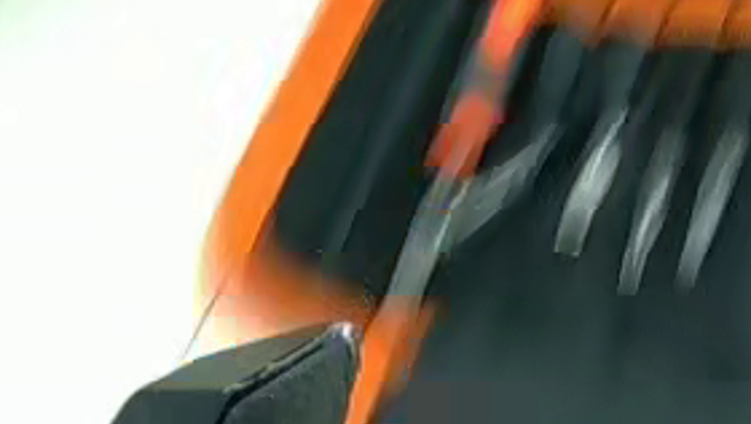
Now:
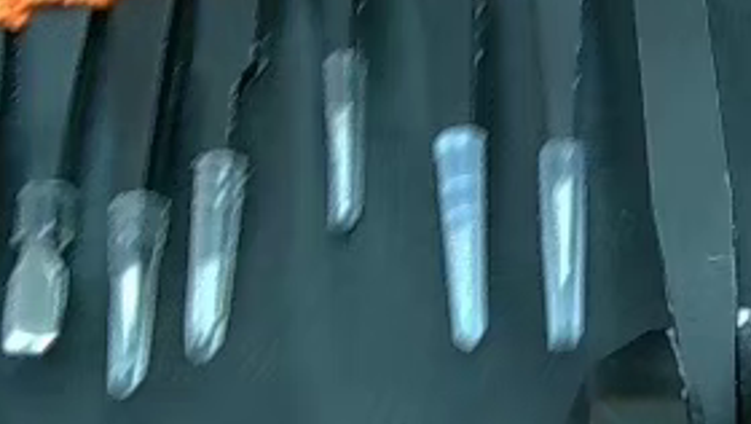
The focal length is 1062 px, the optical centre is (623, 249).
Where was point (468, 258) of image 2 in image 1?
out of view
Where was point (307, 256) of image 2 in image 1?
out of view
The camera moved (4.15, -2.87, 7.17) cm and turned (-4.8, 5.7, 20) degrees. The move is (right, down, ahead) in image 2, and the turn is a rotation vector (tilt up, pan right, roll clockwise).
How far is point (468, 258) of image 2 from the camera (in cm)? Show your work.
In image 1: out of view, so can't triangulate
Depth by eye ~ 12.5 cm
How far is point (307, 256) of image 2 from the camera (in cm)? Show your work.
In image 1: out of view, so can't triangulate
Depth by eye ~ 13.0 cm
